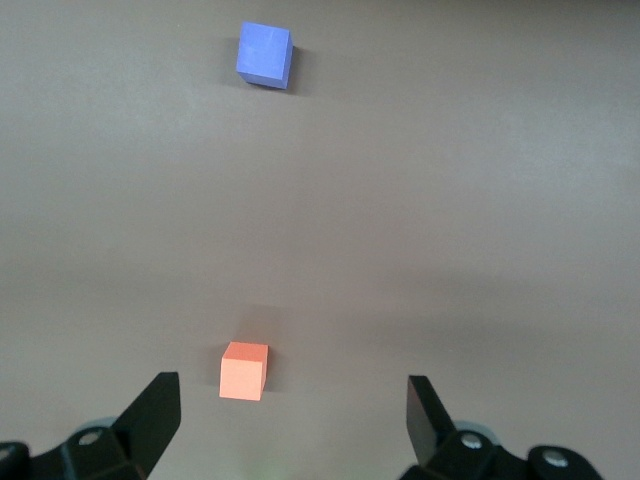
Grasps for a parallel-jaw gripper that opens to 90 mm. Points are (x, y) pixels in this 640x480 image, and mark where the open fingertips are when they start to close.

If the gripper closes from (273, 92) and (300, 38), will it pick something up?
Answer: Yes

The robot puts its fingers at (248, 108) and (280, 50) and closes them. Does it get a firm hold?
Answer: No

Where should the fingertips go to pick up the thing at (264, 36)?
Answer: [[236, 52], [296, 64]]

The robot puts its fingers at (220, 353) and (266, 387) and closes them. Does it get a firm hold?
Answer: Yes

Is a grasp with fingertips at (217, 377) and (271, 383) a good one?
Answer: Yes

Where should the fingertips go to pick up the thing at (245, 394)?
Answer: [[219, 366], [271, 373]]

